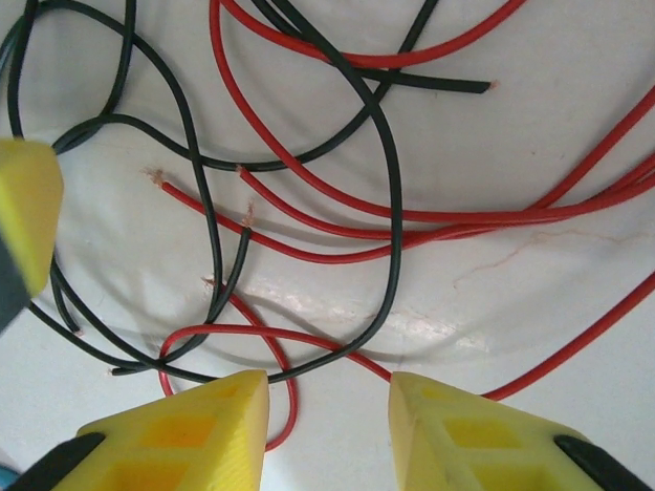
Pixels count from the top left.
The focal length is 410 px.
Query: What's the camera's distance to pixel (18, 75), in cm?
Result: 14.7 cm or so.
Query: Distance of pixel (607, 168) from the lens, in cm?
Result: Looks like 11.3 cm.
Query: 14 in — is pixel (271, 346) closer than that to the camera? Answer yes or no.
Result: yes
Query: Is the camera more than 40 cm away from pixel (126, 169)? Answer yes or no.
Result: no
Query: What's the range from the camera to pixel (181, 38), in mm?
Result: Around 133 mm.
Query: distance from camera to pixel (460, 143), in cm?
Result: 12.1 cm or so.
